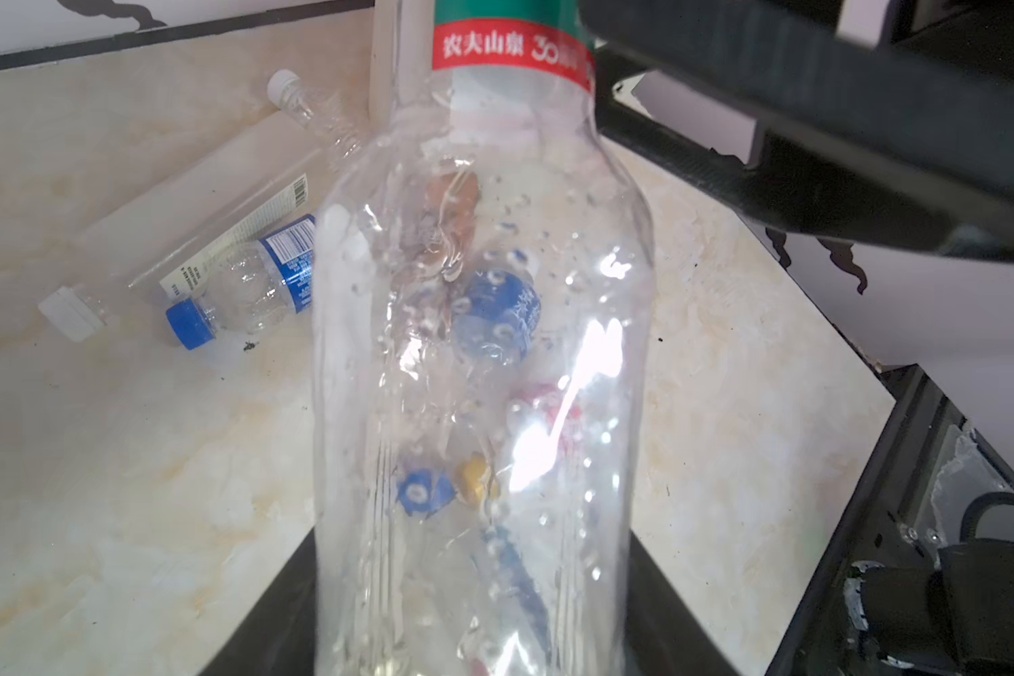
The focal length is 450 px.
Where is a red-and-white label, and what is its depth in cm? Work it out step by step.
Location: (476, 42)
Opposite edges: (434, 39), (593, 61)
Size in pixels = sqrt((593 - 434)^2 + (61 - 39)^2) = 161 px
True size ≈ 2.8 cm
Distance = focal length * true size / size in pixels = 450 * 2.8 / 161 = 7.8 cm
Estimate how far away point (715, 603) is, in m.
0.360
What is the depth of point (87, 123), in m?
0.369
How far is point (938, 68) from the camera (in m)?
0.050
